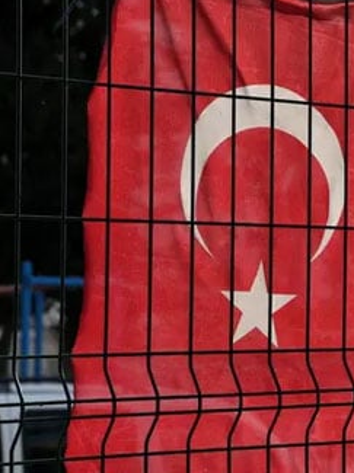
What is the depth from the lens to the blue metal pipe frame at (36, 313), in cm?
905.0
